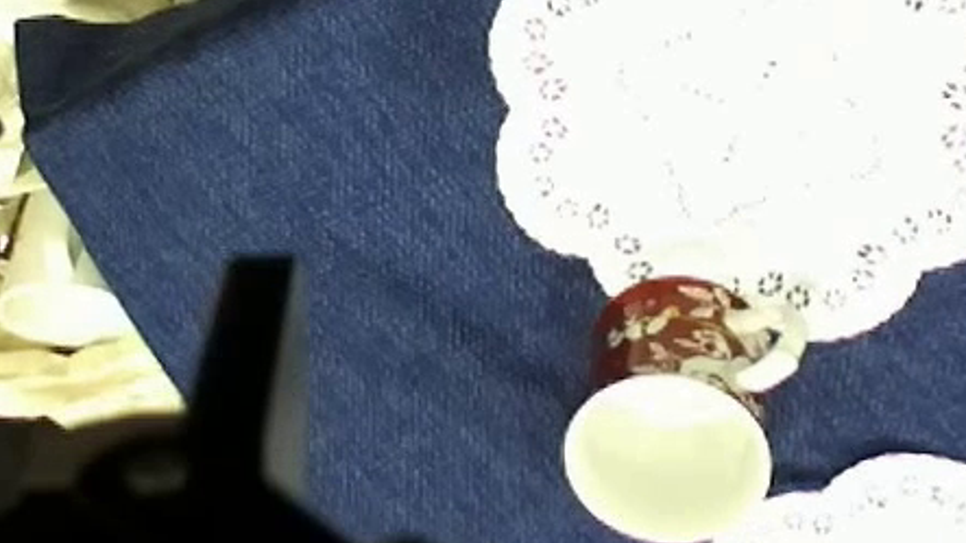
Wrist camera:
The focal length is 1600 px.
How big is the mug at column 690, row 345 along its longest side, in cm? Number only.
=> 12.4
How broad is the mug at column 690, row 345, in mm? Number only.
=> 80
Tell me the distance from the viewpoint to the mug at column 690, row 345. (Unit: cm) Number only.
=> 74.3
